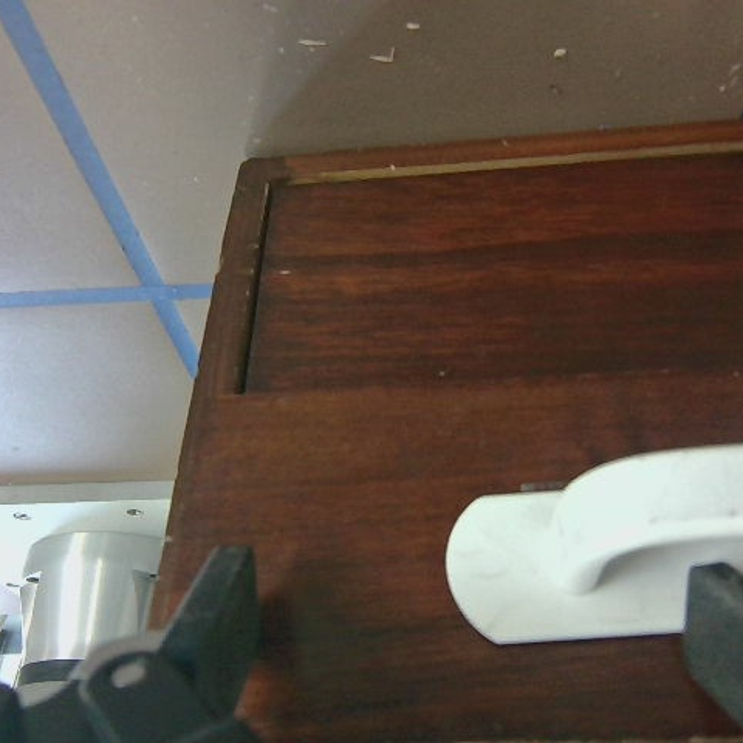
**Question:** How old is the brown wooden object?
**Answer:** Can't tell from the photo

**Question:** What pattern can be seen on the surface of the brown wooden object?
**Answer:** It has a wood grain pattern with darker and lighter streaks.

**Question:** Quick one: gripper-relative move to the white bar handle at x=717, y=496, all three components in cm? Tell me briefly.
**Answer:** It's 4.1 centimetres to the right, 2.3 centimetres up and 2.9 centimetres back.

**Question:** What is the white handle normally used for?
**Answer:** Gripping to pull or lift something

